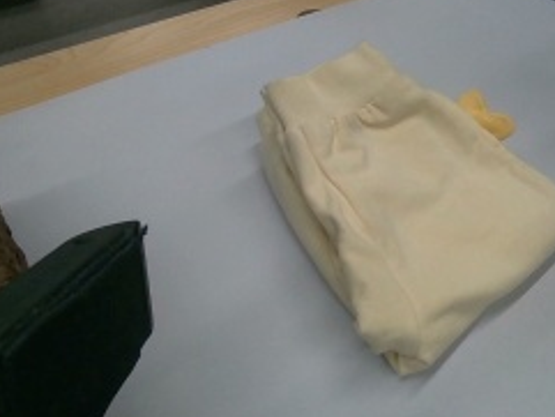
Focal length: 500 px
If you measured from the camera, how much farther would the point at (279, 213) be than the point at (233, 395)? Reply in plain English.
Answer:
7.9 centimetres more distance.
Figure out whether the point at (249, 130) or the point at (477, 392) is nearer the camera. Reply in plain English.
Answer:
It looks like the point at (477, 392) is nearer.
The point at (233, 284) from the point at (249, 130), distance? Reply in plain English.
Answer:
They're about 13.7 centimetres apart.
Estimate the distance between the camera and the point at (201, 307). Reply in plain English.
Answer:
Maybe 28.4 centimetres.
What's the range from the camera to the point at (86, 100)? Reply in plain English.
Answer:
Close to 40.1 centimetres.
